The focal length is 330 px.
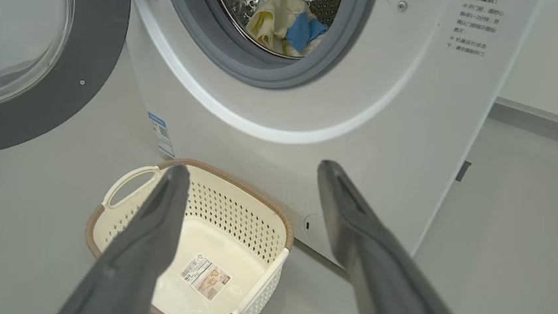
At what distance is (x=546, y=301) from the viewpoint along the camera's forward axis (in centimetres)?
57.5

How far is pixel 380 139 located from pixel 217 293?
0.371 metres

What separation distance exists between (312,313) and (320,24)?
1.638 feet

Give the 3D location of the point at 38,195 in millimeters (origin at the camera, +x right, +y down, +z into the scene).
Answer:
(-545, 89, 707)

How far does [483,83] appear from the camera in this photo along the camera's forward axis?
276 millimetres

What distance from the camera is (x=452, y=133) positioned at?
1.039 feet

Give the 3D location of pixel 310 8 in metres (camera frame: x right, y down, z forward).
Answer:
(0.064, -0.295, 0.631)

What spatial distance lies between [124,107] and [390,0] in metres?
0.892

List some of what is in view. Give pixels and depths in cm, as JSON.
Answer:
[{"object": "clothes", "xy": [281, 22], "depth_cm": 55.3}, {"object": "big white washing machine", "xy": [427, 112], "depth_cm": 31.9}]

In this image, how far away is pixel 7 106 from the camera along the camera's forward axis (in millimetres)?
426

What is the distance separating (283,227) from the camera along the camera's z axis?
49.7 cm

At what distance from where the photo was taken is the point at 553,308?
22.29 inches

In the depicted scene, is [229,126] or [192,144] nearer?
[229,126]

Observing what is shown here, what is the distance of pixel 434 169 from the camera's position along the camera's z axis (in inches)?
13.83

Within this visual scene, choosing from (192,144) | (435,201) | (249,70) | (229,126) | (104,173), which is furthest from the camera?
(104,173)

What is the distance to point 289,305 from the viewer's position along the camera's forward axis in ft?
1.802

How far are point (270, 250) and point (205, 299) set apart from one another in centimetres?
13.2

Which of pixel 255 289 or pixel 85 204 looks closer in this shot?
pixel 255 289
